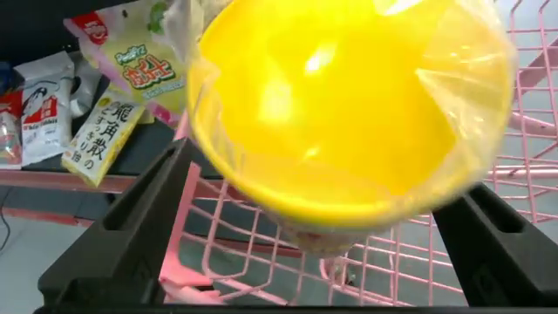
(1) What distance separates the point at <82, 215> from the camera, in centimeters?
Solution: 103.2 cm
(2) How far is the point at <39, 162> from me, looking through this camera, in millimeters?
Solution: 561 mm
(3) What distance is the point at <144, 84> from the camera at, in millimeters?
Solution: 369 mm
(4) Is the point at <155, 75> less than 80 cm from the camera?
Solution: yes
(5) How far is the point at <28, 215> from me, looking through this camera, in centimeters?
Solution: 113.8 cm
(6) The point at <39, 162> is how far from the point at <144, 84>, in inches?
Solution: 14.4 in
